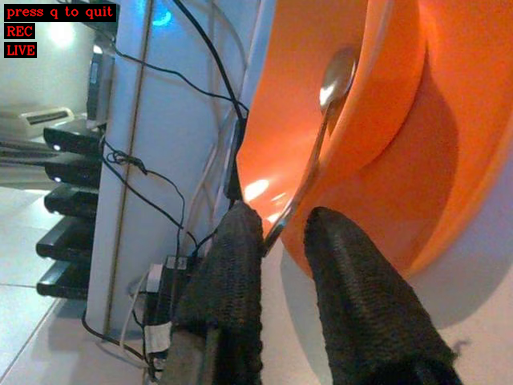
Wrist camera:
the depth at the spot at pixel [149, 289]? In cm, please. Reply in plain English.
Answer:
It's 55 cm away.
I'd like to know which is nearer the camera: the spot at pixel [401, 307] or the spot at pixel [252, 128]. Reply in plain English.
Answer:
That would be the spot at pixel [401, 307].
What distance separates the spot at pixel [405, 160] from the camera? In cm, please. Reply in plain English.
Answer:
The depth is 14 cm.
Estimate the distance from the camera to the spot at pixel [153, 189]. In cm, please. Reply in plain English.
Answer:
Somewhere near 56 cm.
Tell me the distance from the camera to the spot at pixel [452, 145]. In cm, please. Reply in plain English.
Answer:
It's roughly 12 cm from the lens.
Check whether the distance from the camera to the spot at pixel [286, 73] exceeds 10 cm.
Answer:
Yes
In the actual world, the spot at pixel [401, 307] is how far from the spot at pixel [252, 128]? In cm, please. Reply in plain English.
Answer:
They're about 23 cm apart.
